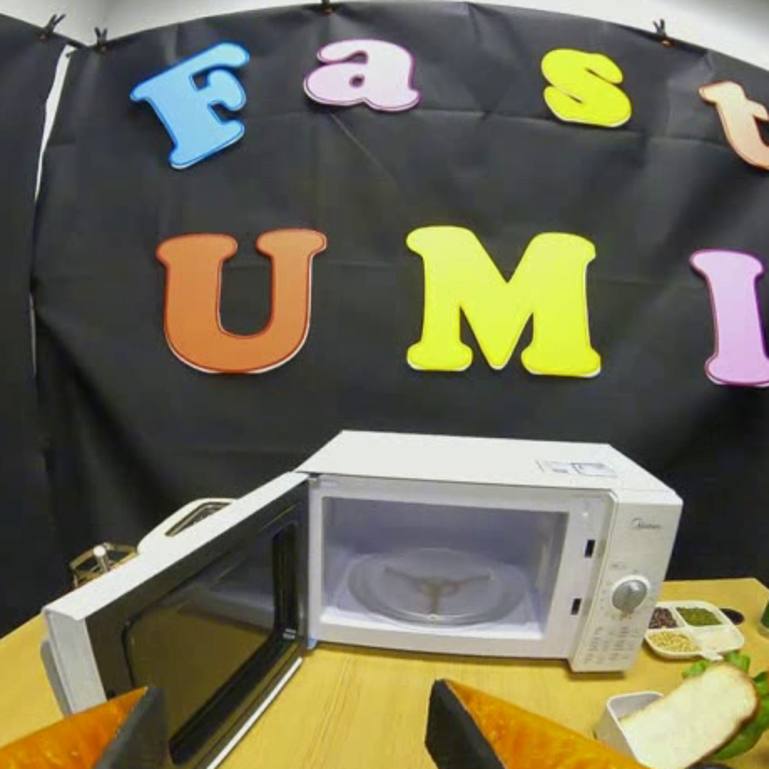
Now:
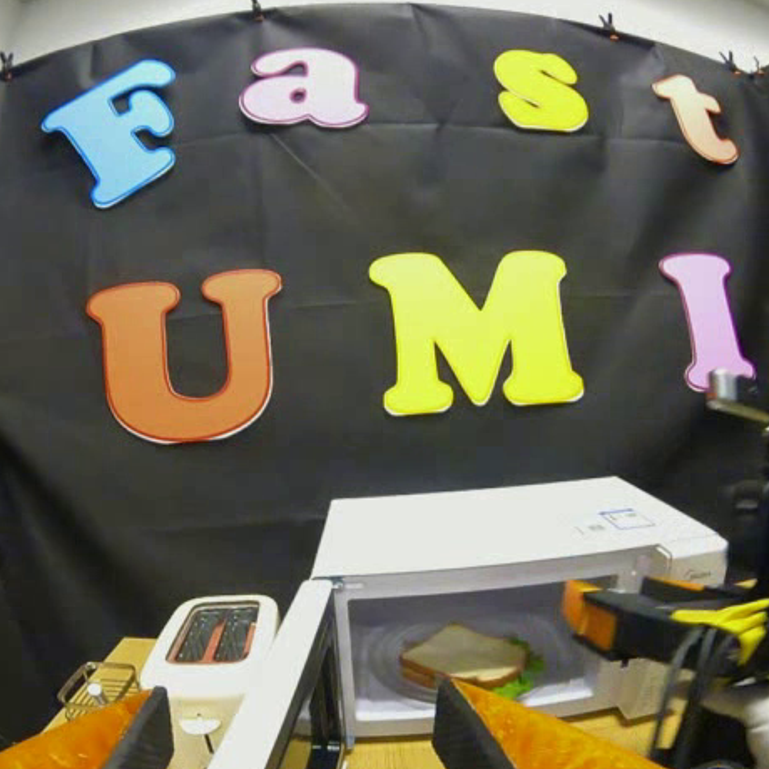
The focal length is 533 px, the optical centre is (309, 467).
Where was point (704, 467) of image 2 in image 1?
[720, 464]
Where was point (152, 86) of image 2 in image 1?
[229, 65]
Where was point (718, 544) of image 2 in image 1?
[671, 499]
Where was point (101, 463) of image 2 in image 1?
[151, 385]
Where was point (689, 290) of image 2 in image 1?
[718, 285]
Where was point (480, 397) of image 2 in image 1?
[498, 361]
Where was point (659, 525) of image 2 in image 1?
[620, 477]
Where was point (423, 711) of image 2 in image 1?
[383, 624]
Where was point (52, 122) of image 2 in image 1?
[139, 92]
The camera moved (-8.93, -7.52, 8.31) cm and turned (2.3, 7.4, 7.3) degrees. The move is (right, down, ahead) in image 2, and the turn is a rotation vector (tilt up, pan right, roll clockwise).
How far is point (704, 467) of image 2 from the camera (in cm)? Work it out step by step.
Match in image 1: (720, 464)
Lens distortion: too large to triangulate
Depth by eye ≈ 77.3 cm
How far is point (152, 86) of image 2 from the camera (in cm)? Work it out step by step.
Match in image 1: (229, 65)
Lens distortion: too large to triangulate
Depth by eye ≈ 71.5 cm
